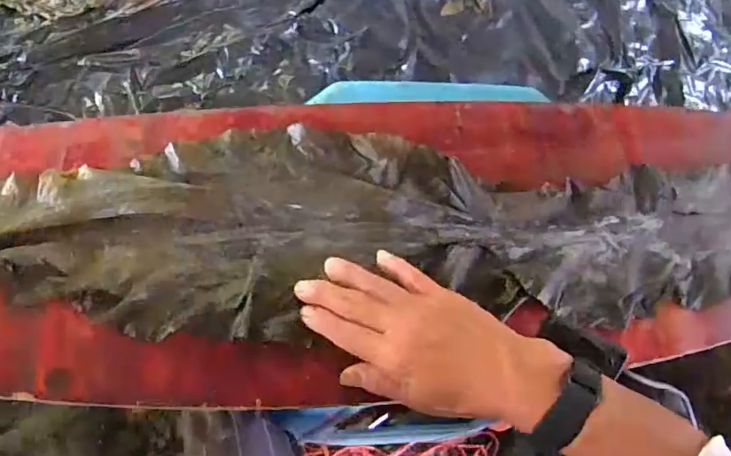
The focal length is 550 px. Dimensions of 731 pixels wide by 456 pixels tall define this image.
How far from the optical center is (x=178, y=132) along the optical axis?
1.455 ft

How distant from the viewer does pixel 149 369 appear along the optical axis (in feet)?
1.185

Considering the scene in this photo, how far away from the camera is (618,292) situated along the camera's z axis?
449 mm

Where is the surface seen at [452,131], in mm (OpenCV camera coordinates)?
(81, -83, 484)

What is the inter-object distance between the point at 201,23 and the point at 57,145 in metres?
0.723

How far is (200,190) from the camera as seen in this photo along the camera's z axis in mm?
420

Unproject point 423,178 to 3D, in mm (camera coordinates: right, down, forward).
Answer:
(49, -40, 454)

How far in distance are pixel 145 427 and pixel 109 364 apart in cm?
44.4

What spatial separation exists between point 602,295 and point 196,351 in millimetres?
339

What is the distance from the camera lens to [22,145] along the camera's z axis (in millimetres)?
410

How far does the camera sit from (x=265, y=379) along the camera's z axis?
37.4cm

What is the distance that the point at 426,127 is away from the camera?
1.577 feet

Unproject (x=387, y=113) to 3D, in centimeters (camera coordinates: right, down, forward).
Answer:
(2.2, -10.0, 48.4)

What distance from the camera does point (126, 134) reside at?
42.5 centimetres

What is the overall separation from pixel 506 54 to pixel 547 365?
96.5 cm

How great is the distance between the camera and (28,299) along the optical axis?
1.178 ft
